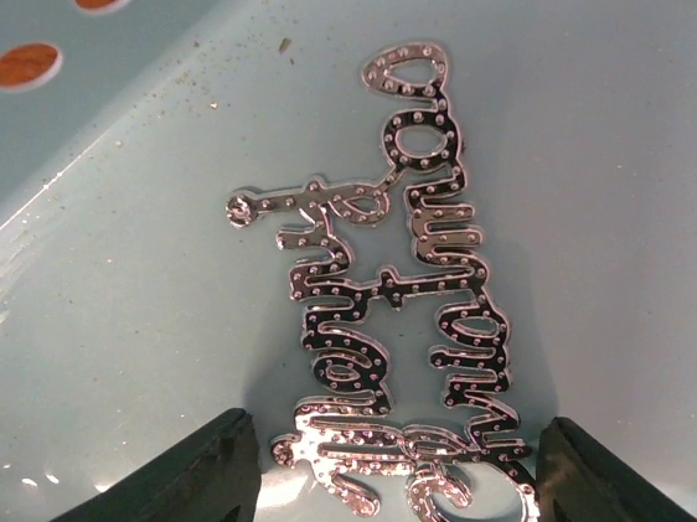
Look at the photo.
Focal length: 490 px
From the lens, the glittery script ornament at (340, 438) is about 10 cm away.
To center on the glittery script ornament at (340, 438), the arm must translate left.
